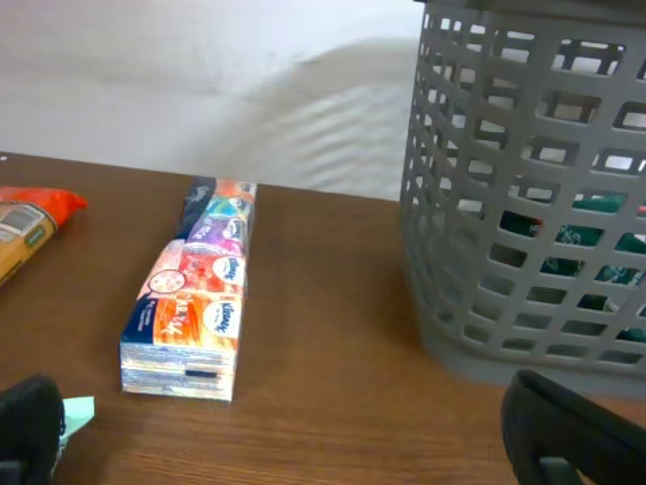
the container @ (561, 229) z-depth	0.26 metres
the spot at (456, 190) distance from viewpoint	0.29 metres
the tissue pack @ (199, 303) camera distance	0.30 metres
